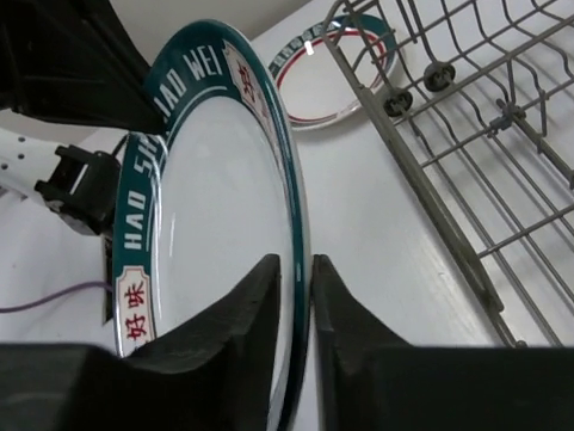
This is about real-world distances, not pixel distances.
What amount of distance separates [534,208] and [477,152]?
0.08 meters

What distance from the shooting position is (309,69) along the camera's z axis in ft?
2.10

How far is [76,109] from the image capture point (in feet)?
0.84

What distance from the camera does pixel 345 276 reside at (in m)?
0.46

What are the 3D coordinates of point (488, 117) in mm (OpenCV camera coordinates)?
(200, -97, 450)

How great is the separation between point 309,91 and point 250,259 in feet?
1.53

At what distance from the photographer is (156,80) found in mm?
234

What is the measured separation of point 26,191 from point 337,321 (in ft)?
1.73

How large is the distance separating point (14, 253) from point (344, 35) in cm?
63.3

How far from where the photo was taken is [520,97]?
17.31 inches

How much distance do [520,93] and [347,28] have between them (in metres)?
0.27

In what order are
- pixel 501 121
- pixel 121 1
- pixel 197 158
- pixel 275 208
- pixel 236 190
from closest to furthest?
pixel 275 208 < pixel 236 190 < pixel 197 158 < pixel 501 121 < pixel 121 1

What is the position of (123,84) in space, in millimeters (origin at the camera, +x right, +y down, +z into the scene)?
(-83, -67, 242)

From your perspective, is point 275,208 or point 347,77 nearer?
point 275,208

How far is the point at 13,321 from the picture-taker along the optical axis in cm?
70.1

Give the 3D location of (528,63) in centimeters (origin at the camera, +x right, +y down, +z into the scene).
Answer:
(24.2, -15.2, 45.0)

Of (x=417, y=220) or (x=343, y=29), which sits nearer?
(x=417, y=220)

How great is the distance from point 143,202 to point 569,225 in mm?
325

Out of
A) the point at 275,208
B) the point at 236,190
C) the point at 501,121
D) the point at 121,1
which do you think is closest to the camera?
the point at 275,208

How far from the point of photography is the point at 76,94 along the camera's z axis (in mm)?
253

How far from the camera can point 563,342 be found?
0.34 meters

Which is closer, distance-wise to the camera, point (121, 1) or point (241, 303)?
point (241, 303)

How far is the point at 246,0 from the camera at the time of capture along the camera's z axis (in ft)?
2.41
